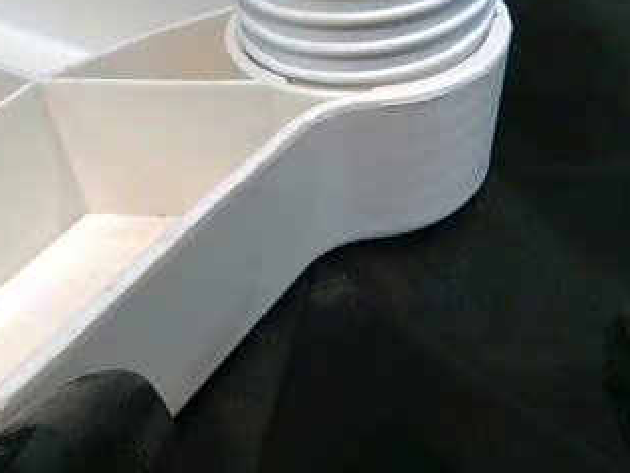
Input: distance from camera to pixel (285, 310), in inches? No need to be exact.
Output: Approximately 6in.
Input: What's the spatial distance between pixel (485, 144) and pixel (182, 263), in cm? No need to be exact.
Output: Approximately 8cm.
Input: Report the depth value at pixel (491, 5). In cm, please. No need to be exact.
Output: Approximately 16cm.
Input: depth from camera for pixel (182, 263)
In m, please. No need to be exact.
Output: Approximately 0.13m.
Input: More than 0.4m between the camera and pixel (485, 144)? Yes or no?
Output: No.
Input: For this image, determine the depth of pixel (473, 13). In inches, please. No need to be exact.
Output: Approximately 6in.
